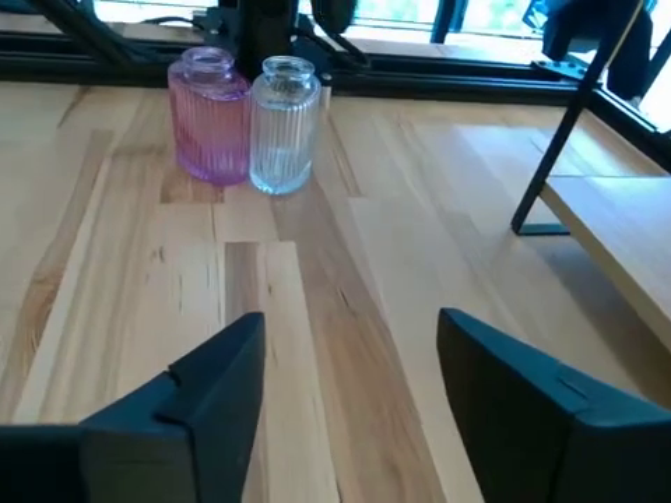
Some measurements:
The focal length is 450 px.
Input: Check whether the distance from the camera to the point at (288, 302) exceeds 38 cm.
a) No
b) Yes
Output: a)
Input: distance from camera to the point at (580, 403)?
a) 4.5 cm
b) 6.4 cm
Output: b)
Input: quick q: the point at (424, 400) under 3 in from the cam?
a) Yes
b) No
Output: b)
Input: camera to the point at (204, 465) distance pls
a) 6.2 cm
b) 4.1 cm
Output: a)
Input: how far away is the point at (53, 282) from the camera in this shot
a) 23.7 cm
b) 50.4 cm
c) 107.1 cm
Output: a)
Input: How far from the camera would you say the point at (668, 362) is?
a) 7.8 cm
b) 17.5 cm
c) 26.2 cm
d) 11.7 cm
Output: c)
